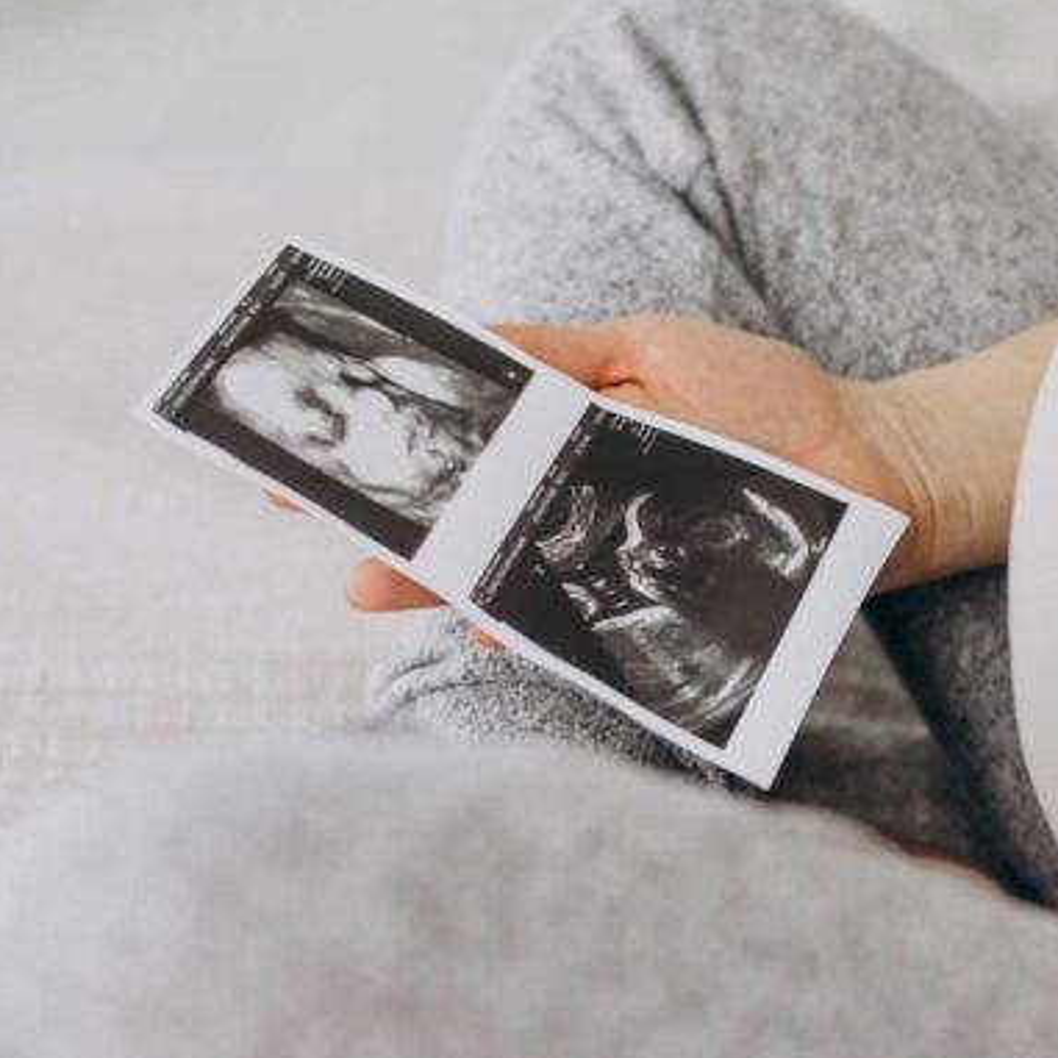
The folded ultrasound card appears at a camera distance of 84.0 cm.
